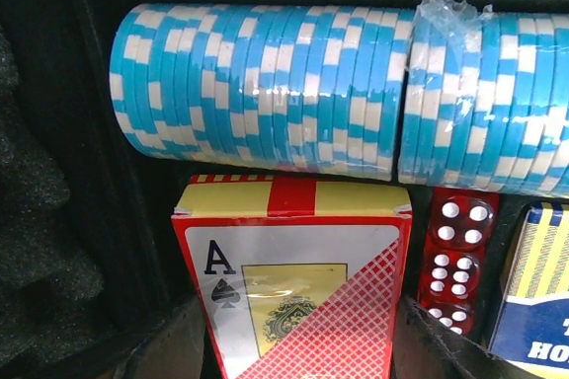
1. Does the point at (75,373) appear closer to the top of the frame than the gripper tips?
nope
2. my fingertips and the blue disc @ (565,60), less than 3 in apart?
nope
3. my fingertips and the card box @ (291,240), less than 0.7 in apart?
nope
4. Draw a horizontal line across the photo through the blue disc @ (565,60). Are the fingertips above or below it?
below
